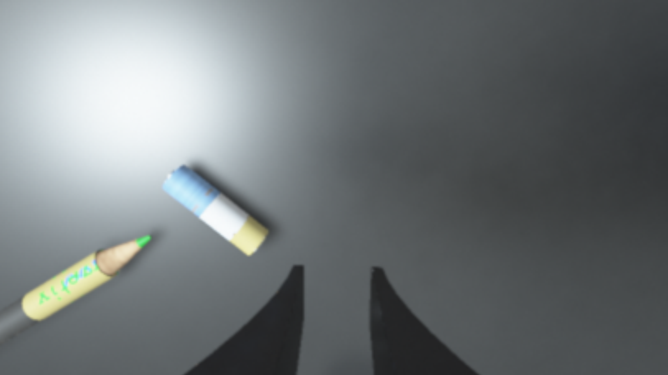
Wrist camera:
Depth reading at the battery @ column 214, row 209?
(a) 28.0 centimetres (b) 19.0 centimetres
b
Does the gap between the lens and the point at column 53, row 168 exceed 30 centimetres?
(a) Yes (b) No
b
At what distance from the camera does the marker @ column 28, row 310 appear?
(a) 64.1 centimetres (b) 20.5 centimetres (c) 36.3 centimetres
b
Figure out whether the point at column 282, row 4 or the point at column 561, row 257 is nearer the camera.
(a) the point at column 282, row 4 (b) the point at column 561, row 257
a
